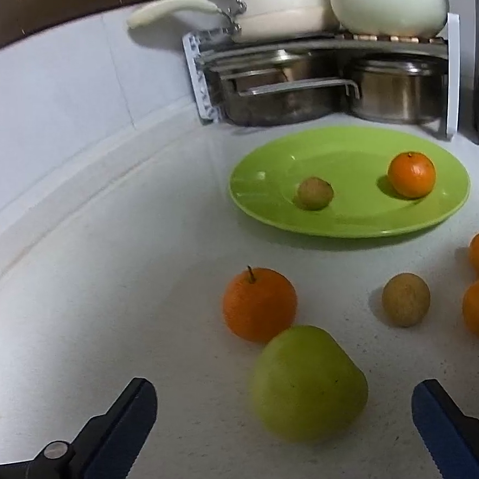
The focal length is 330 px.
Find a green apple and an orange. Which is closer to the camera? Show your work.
Green apple: pixel (309, 392), depth ≈ 11.6 cm
Orange: pixel (258, 306), depth ≈ 16.7 cm
Depths: 11.6 < 16.7
Closer to the camera: green apple
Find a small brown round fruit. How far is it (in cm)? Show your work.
Pixel: (406, 299)
Edge pixels: (406, 273), (406, 327)
Apparent size = 327 − 273 = 54 px
True size ≈ 2.9 cm
Distance = focal length × true size ÷ apparent size = 330 × 2.9 ÷ 54 = 17.7 cm
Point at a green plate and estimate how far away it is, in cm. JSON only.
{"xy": [351, 157], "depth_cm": 33.2}
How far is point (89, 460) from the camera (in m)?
0.062
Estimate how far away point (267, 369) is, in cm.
12.5
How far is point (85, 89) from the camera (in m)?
0.325
